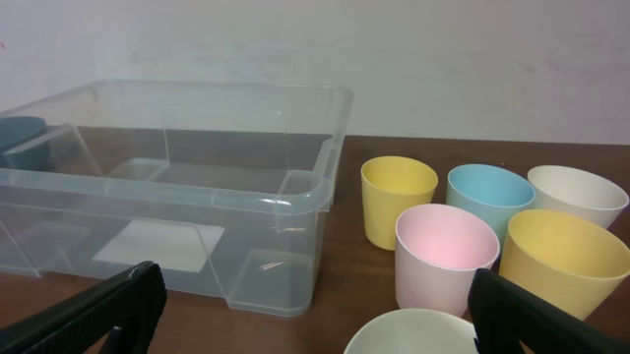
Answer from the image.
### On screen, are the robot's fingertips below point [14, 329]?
No.

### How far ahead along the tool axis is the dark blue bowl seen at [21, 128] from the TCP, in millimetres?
Roughly 270 mm.

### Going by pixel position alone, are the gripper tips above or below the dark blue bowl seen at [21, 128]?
Below.

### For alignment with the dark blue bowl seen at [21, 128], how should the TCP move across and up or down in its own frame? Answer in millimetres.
327 mm to the left and 27 mm down.

